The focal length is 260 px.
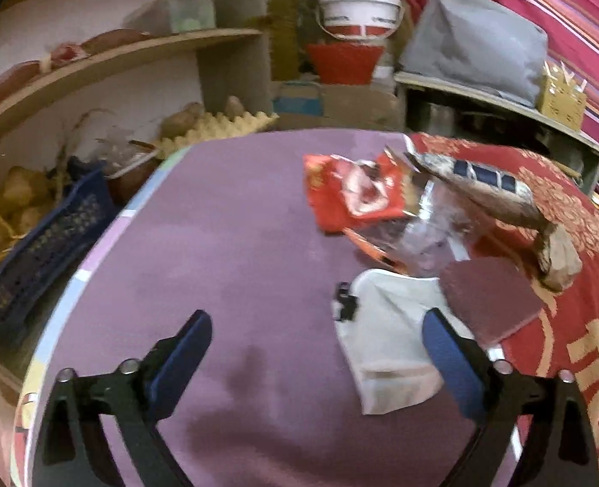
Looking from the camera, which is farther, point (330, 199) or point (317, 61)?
point (317, 61)

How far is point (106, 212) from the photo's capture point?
0.35 metres

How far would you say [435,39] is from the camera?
0.58 meters

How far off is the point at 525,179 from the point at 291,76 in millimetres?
776

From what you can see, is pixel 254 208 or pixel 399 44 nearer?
pixel 254 208

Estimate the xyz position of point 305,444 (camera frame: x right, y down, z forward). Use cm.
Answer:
(0.1, 9.9, 10.2)

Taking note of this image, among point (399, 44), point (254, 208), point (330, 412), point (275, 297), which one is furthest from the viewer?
point (399, 44)

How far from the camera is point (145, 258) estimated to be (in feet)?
0.69

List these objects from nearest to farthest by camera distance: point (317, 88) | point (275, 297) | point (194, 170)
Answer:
1. point (275, 297)
2. point (194, 170)
3. point (317, 88)

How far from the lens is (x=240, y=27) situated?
0.52 metres

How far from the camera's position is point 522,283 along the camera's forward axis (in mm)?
137

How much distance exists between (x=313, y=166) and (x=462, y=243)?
14.0 cm

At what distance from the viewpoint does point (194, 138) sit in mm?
590

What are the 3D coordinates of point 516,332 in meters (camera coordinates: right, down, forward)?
(0.144, 0.062, 0.125)

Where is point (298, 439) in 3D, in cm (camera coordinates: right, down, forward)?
(-0.2, 9.7, 10.4)

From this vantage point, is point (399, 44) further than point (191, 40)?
Yes

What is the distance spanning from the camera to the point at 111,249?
226mm

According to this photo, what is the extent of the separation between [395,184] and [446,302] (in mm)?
83

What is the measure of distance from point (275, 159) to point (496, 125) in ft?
3.09

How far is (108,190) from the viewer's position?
0.34 meters

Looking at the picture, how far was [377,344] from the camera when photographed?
0.11m

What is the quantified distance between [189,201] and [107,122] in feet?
1.54

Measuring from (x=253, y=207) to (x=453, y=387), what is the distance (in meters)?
0.22
